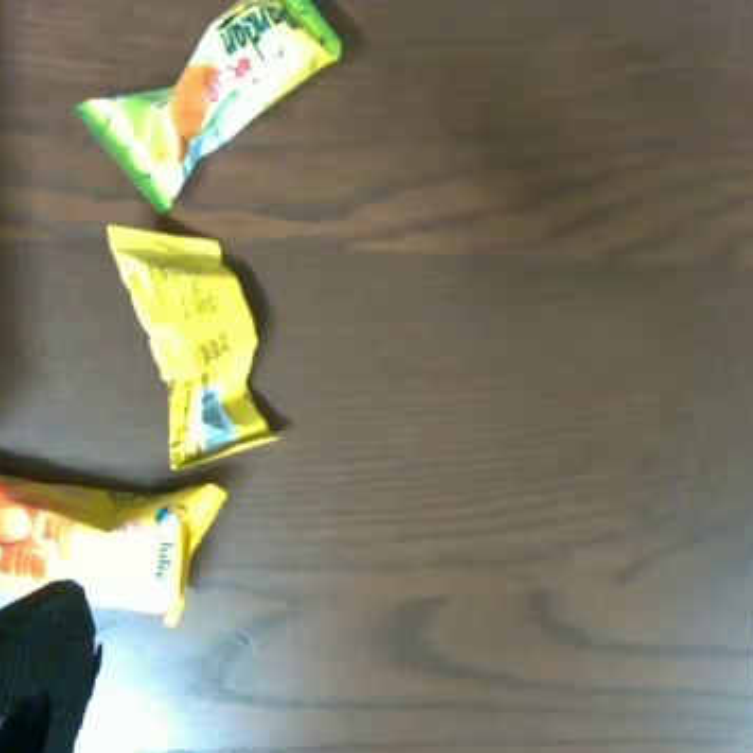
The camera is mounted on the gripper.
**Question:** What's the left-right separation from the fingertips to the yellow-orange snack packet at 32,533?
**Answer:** left 16.1 cm

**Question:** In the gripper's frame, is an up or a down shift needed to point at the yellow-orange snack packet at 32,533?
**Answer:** down

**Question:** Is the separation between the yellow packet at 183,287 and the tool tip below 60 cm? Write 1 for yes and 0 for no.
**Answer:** 1

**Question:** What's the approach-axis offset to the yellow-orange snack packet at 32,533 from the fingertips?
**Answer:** about 16.1 cm

